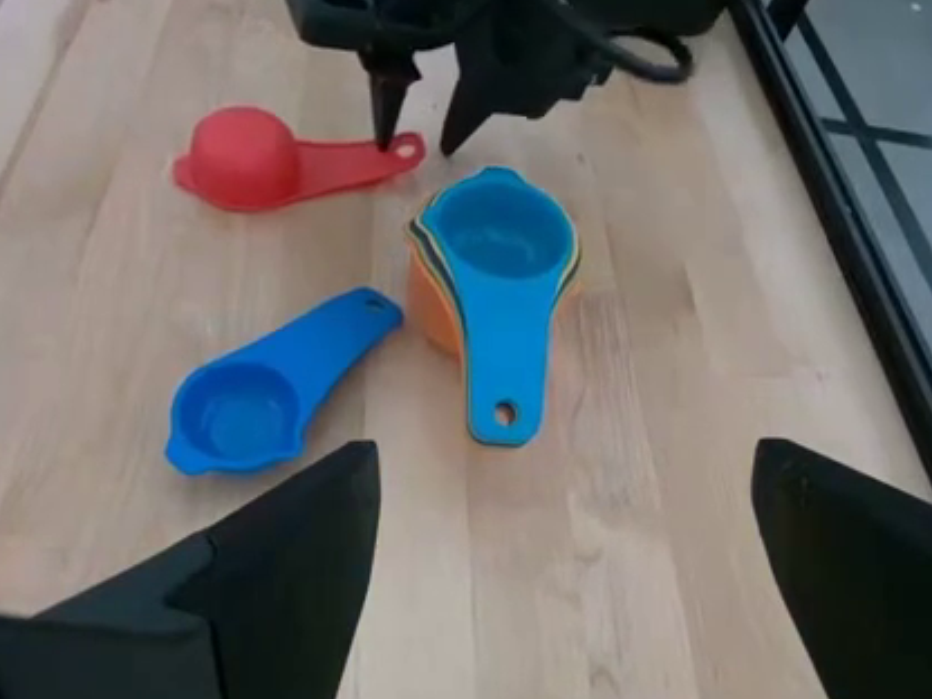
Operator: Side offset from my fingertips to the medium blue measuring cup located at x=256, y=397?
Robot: 11.6 cm to the left
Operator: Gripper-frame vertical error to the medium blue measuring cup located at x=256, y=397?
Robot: 7.8 cm down
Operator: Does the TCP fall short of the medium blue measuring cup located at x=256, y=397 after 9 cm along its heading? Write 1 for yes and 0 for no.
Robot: 1
